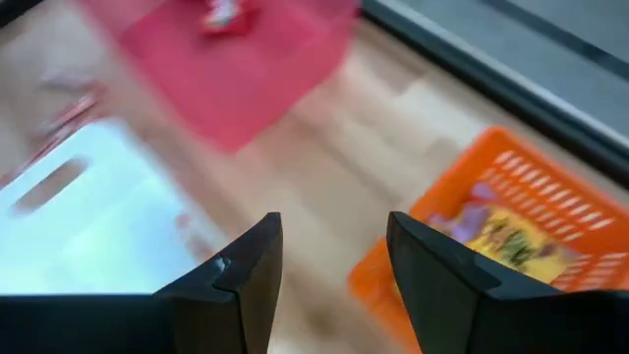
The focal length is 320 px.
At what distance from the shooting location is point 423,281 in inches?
3.17

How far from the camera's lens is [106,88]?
355 mm

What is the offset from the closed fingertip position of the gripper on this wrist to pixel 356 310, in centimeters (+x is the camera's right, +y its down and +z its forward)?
(2.2, 8.2, 13.0)

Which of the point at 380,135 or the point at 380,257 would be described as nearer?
the point at 380,257

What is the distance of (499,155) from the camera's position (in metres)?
0.227

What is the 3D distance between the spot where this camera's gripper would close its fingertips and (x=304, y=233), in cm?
16.0

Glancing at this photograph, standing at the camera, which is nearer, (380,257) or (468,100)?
(380,257)

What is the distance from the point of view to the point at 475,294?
60 mm

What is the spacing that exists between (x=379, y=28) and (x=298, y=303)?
0.282 m

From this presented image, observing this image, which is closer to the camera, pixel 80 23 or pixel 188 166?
pixel 188 166

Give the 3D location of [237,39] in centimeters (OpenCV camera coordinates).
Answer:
(-8.5, -15.3, 35.7)

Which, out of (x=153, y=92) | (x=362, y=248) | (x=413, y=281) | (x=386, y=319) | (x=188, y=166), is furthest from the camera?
(x=153, y=92)

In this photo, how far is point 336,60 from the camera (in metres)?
0.311

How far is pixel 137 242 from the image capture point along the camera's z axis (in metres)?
0.277

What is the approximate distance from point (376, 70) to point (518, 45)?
89.5cm

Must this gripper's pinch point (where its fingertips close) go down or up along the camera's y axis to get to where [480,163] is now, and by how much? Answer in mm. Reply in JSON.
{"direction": "up", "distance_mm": 28}

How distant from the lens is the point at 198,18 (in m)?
0.378

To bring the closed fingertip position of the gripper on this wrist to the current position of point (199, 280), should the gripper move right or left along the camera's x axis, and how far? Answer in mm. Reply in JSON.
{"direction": "left", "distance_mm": 33}

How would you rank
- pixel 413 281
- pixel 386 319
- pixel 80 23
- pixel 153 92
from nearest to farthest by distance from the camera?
pixel 413 281 → pixel 386 319 → pixel 153 92 → pixel 80 23

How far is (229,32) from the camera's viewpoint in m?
0.362

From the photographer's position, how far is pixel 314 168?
28.7cm

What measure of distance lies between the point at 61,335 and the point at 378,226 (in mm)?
240

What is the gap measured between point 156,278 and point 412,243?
0.804ft

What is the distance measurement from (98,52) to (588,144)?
0.504 metres

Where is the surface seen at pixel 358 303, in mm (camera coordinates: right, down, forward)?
(34, 96, 240)

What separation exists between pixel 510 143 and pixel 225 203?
228mm

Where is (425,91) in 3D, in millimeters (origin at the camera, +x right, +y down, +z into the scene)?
(106, -80, 302)
